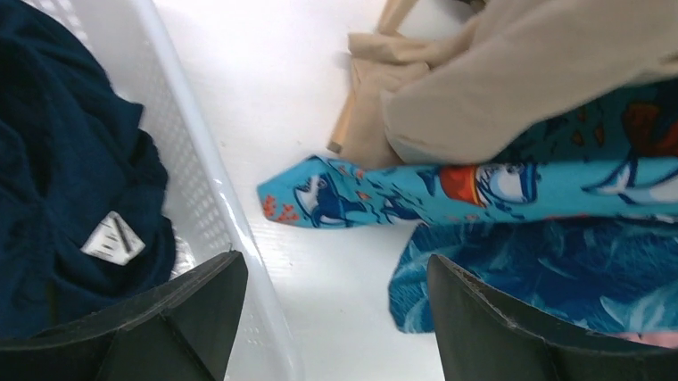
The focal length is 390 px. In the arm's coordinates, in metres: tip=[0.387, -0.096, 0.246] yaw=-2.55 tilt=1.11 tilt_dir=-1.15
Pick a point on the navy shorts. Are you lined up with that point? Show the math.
Navy shorts: at (35, 178)
Where the gripper would land if lowered vertically: (265, 279)
Offset right in the image ≈ -0.152 m
Offset up in the image ≈ 0.054 m
Image right, in the arm's axes = (cos(yaw), sin(yaw)) = (cos(-2.55), sin(-2.55)) = (-0.830, -0.558)
Image up, in the arm's axes = (-sin(yaw), cos(yaw)) = (0.558, -0.830)
Move = offset right × image right + offset up × image up = -0.152 × (-0.830, -0.558) + 0.054 × (0.558, -0.830) = (0.156, 0.040) m
Goal = tip + move = (0.387, -0.096) + (0.156, 0.040) = (0.543, -0.056) m
Distance to move = √(0.156² + 0.040²) = 0.161 m
Lined up (within 0.02 m)? 0.161 ≥ 0.02, so no
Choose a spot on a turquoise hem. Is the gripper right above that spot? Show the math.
Turquoise hem: at (365, 191)
Where the gripper would land if lowered vertically: (265, 279)
Offset right in the image ≈ 0.078 m
Offset up in the image ≈ 0.079 m
Image right, in the arm's axes = (cos(yaw), sin(yaw)) = (cos(-2.55), sin(-2.55)) = (-0.830, -0.558)
Image up, in the arm's axes = (-sin(yaw), cos(yaw)) = (0.558, -0.830)
Move = offset right × image right + offset up × image up = 0.078 × (-0.830, -0.558) + 0.079 × (0.558, -0.830) = (-0.021, -0.109) m
Goal = tip + move = (0.387, -0.096) + (-0.021, -0.109) = (0.366, -0.205) m
Distance to move = √((-0.021)² + (-0.109)²) = 0.111 m
Lined up (within 0.02 m)? 0.111 ≥ 0.02, so no
